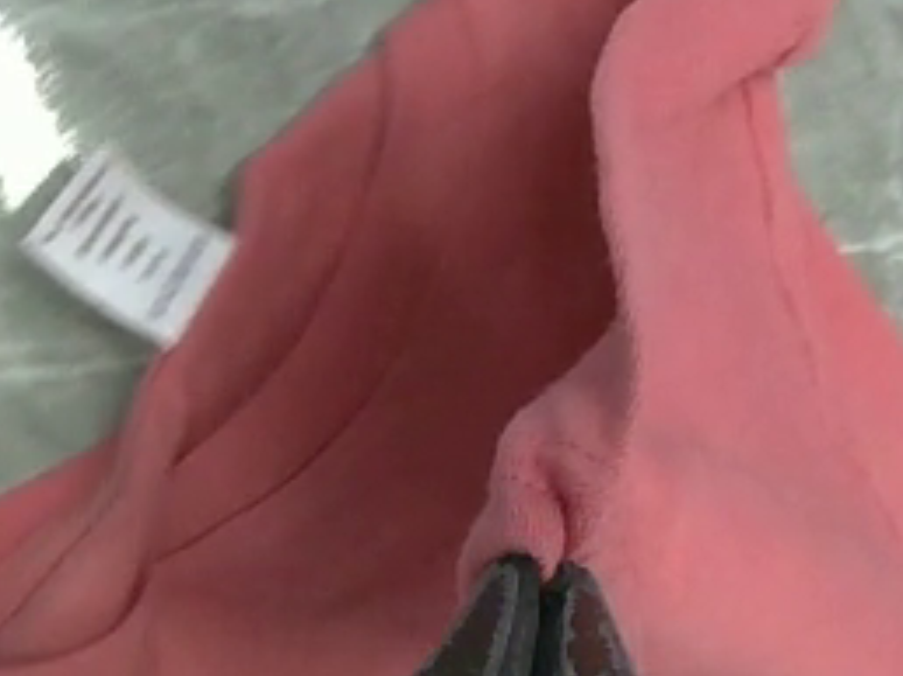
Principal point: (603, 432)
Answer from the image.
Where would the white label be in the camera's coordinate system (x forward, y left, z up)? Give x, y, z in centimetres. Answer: (26.2, 8.9, 3.4)
